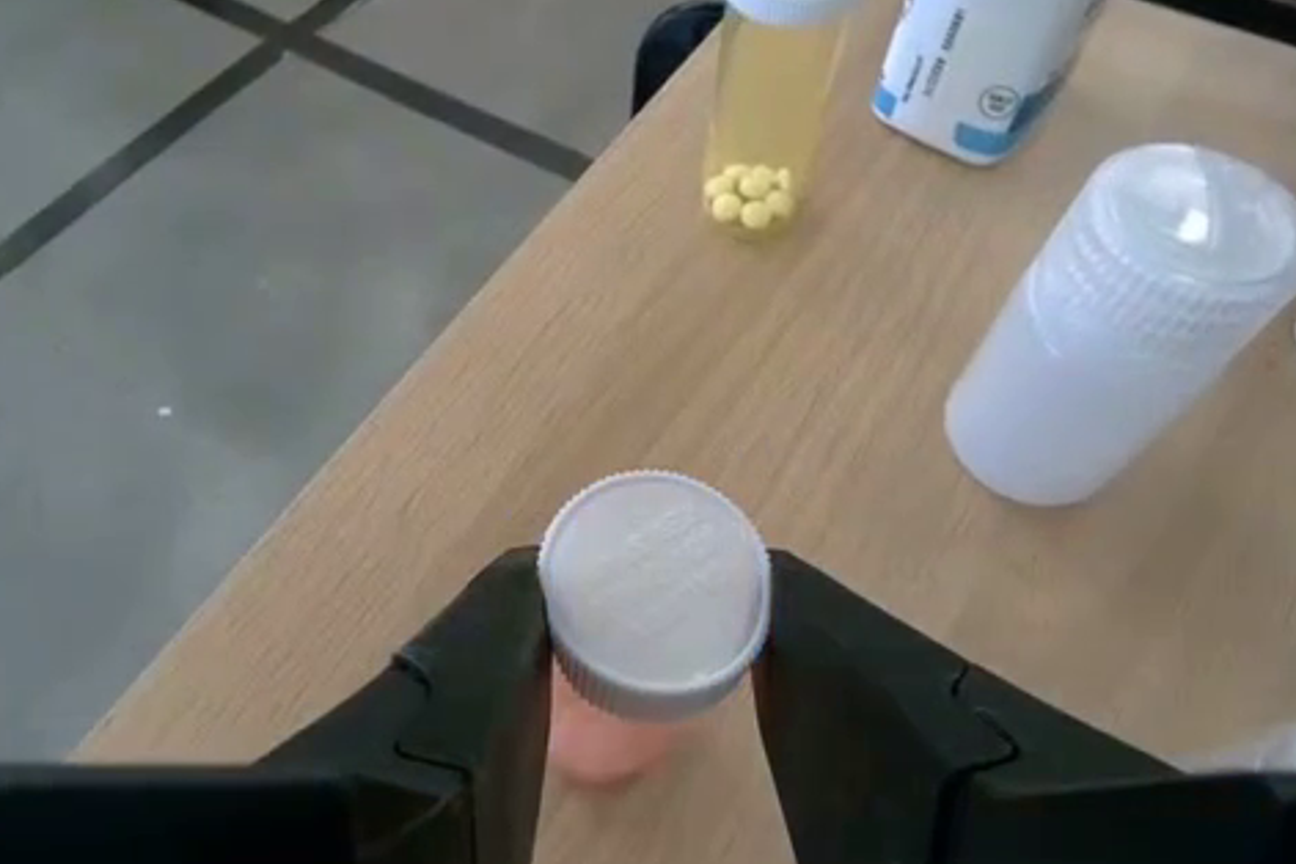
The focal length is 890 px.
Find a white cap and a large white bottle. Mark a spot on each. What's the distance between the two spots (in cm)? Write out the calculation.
White cap: pixel (653, 598), depth: about 9.6 cm
Large white bottle: pixel (1129, 326), depth: about 12.9 cm
Difference in the image plane: about 7.9 cm
Depth difference = 12.9 - 9.6 = 3.3 cm
Straight-line distance = sqrt(difference in the image plane^2 + depth difference^2) = sqrt(7.9^2 + 3.3^2) = 8.6 cm
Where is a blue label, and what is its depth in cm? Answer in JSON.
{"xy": [978, 34], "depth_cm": 19.2}
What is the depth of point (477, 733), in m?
0.06
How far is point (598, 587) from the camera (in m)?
0.10
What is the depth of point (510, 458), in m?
0.17
